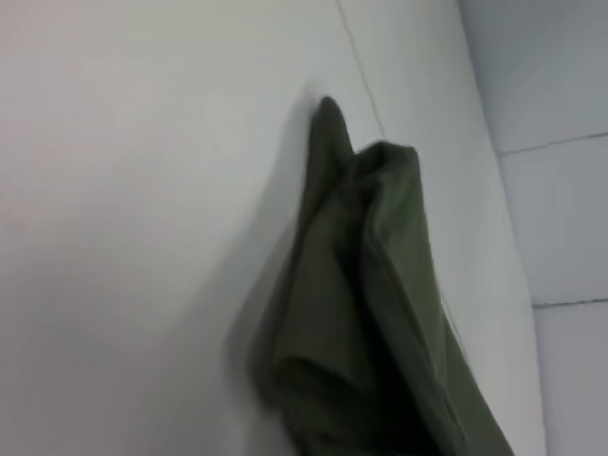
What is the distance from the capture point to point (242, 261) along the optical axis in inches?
7.51

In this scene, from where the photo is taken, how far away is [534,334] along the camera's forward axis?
3.830 ft

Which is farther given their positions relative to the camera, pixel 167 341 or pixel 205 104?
pixel 205 104

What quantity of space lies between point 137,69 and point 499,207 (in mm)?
873

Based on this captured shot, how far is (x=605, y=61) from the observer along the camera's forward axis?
34.64 inches

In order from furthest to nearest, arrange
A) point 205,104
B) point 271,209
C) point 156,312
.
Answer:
point 271,209
point 205,104
point 156,312

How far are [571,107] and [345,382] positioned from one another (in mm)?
884

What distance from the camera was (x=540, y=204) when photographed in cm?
107.2

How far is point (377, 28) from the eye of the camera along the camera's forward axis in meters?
0.405

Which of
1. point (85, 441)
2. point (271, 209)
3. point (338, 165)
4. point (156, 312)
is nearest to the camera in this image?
point (85, 441)

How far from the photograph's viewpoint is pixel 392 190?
0.245 meters

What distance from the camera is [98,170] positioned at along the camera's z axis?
137 millimetres

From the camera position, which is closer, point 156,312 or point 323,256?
point 156,312

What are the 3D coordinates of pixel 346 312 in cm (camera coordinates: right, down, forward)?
(1.8, 3.0, 21.3)

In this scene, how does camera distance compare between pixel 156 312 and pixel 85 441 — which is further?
pixel 156 312

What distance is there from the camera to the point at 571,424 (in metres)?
1.032

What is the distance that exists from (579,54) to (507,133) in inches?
6.46

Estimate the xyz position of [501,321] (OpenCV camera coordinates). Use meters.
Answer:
(0.260, 0.115, 0.746)

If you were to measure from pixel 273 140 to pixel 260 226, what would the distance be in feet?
0.130

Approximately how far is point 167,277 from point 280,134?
9.9 cm

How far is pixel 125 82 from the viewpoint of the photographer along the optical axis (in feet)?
0.496

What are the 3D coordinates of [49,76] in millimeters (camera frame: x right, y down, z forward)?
(-54, -34, 128)

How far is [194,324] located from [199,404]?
0.022m
